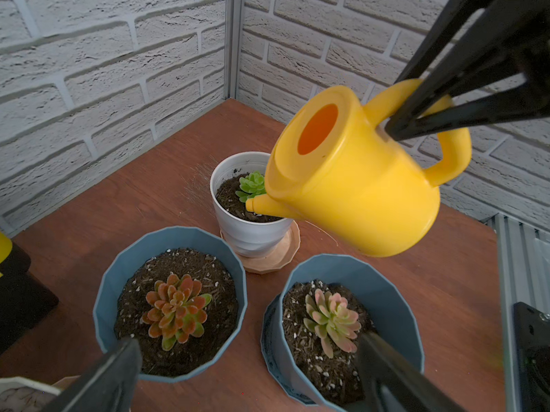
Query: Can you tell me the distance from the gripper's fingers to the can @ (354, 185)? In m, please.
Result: About 0.108 metres.
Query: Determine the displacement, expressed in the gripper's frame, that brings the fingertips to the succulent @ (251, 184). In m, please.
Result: The TCP reaches the succulent @ (251, 184) after a tool-frame translation of 0.001 metres to the right, 0.031 metres down and 0.260 metres forward.
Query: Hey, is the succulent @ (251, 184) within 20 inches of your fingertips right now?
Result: yes
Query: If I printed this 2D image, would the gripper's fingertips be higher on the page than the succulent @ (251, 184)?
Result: No.
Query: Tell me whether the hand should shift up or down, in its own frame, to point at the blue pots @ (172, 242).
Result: The gripper should go down.
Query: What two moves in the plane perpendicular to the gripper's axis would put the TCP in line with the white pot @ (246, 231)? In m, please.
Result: Shift 0.005 metres to the left and 0.072 metres down.
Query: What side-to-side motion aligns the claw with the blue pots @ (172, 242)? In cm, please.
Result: It's 9.6 centimetres to the left.
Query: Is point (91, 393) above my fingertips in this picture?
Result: No.
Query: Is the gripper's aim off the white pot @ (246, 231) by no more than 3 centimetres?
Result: no
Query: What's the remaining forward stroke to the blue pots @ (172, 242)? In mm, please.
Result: About 178 millimetres.
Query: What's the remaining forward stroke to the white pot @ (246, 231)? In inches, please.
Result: 7.9 inches along the approach axis.
